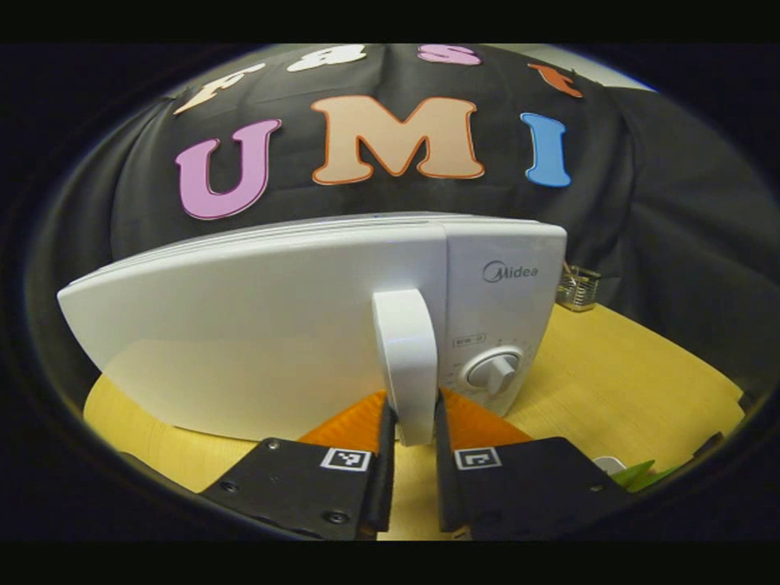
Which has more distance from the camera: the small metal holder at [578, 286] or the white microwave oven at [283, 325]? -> The small metal holder.
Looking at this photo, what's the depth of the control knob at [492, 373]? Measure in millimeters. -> 157 mm.
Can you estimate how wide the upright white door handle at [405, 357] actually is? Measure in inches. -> 0.9 in.
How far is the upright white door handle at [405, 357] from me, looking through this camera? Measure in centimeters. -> 10.1 cm.
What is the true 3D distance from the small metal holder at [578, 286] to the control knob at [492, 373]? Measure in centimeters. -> 45.9 cm.
